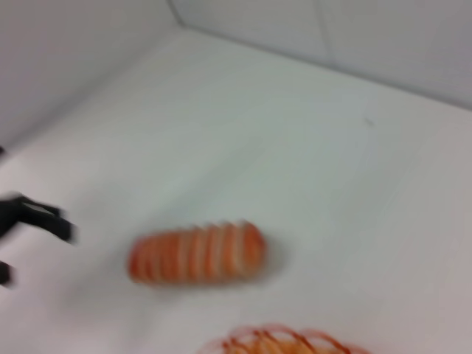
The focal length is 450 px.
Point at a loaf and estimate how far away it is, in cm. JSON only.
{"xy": [198, 253], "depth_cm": 40.1}
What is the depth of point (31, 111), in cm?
77.5
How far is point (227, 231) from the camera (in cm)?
40.4
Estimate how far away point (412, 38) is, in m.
0.434
